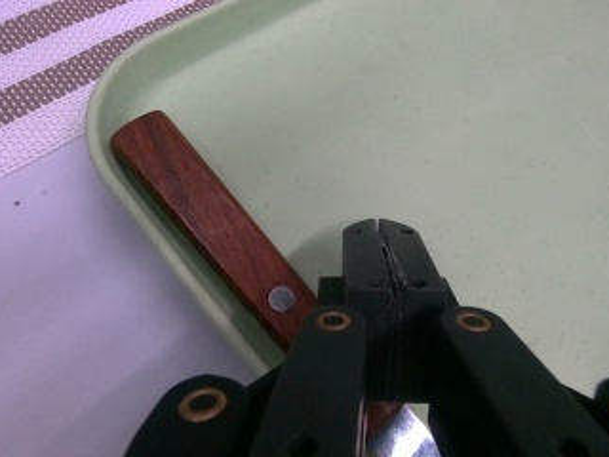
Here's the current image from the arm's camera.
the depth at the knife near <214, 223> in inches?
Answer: about 4.0 inches
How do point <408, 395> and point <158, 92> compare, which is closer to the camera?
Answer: point <408, 395>
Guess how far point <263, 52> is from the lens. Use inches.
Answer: about 5.4 inches
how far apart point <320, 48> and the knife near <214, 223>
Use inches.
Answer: about 3.0 inches
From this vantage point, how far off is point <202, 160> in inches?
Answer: about 4.3 inches
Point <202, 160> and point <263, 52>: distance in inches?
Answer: about 2.0 inches
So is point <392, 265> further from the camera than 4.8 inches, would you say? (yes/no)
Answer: no
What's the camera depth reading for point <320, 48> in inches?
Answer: about 5.5 inches
